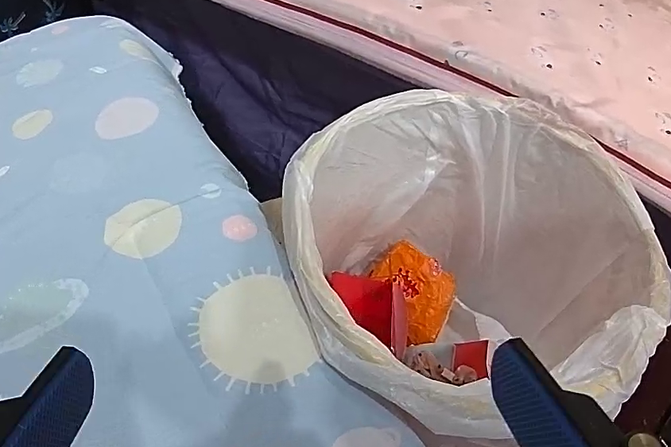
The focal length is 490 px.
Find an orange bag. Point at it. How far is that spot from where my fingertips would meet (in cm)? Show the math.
Where the fingertips would meet: at (287, 329), depth: about 13.1 cm
Orange bag: at (425, 283), depth: about 40.8 cm
Forward = object depth - fingertip depth = 40.8 - 13.1 = 27.7 cm
Right of the fingertips: about 11.9 cm
Down from the fingertips: about 3.6 cm
Straight-line distance = sqrt(forward^2 + right^2 + down^2) = sqrt(27.7^2 + 11.9^2 + 3.6^2) = 30.4 cm
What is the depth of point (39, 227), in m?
0.273
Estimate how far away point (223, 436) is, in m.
0.200
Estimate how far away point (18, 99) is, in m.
0.362
